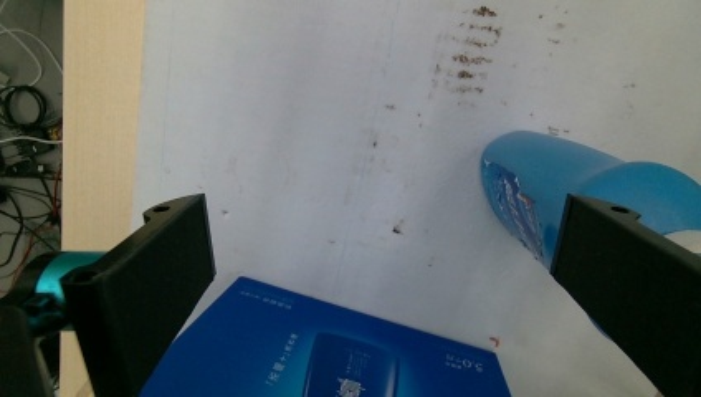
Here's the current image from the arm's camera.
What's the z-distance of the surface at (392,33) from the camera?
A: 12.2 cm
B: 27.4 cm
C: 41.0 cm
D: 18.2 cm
B

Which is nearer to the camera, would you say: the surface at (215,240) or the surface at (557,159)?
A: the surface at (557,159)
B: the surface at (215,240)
A

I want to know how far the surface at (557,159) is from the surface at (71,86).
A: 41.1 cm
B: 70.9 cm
A

